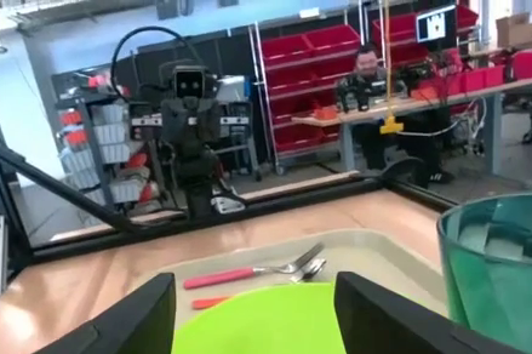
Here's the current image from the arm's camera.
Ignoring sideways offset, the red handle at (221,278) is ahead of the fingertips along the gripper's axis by 36.3 centimeters.
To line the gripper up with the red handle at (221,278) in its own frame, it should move 0.5 centimeters left and 19.9 centimeters down.
